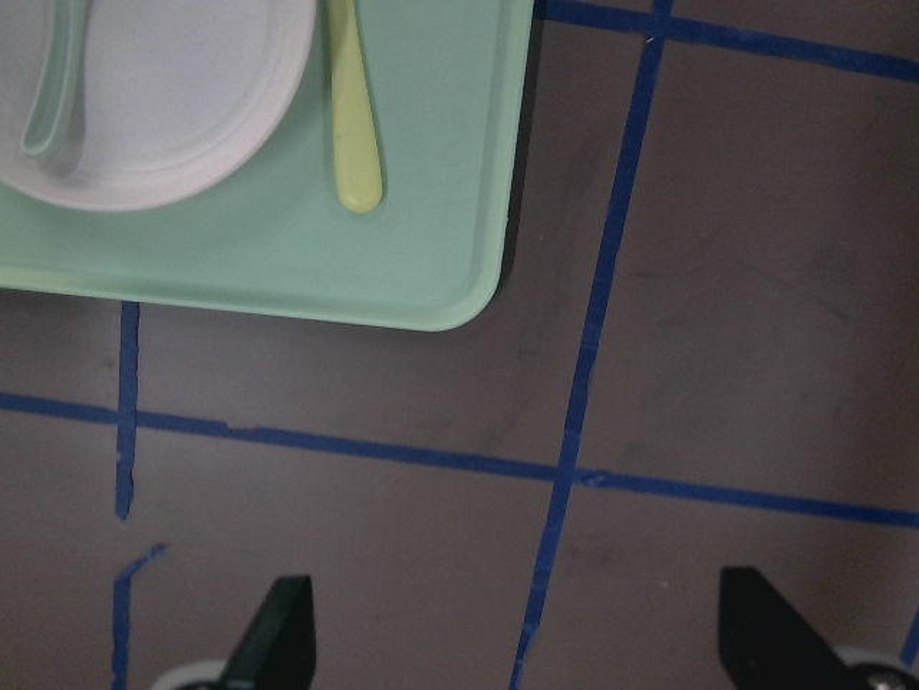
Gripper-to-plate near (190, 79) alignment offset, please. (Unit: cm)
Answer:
14.3 centimetres to the left and 16.8 centimetres up, then it's aligned.
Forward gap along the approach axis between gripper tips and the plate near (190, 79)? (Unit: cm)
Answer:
Looks like 17.4 centimetres.
